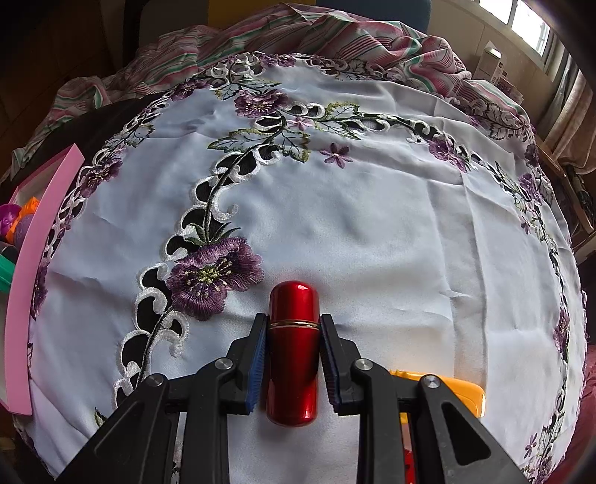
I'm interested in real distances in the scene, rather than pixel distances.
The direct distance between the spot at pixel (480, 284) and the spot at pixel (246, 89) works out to 341 millimetres.
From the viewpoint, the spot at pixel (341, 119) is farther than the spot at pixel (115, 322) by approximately 99 millimetres.
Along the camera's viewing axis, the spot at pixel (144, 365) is 104 millimetres out.
